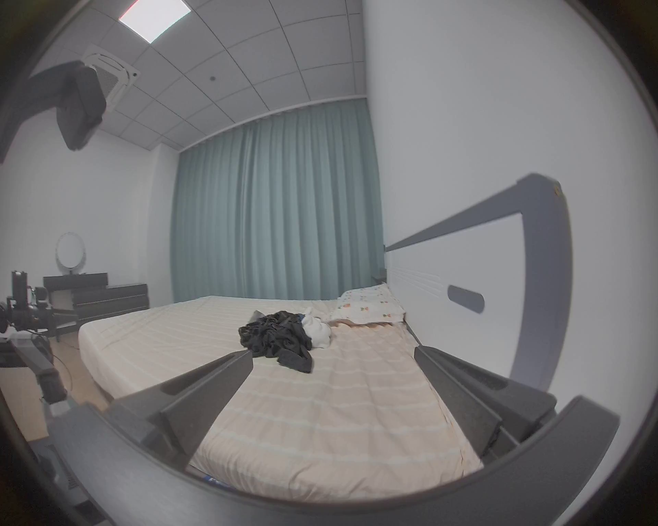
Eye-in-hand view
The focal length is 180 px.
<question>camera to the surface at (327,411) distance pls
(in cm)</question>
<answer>approx. 35.9cm</answer>
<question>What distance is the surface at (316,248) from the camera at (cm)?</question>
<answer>approx. 198.6cm</answer>
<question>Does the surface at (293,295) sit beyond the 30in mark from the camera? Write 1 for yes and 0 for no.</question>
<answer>1</answer>
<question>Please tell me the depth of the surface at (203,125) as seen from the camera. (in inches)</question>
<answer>approx. 77.3in</answer>
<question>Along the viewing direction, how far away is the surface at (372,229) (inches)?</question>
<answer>approx. 74.4in</answer>
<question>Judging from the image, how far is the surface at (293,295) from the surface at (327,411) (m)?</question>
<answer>approx. 1.736m</answer>
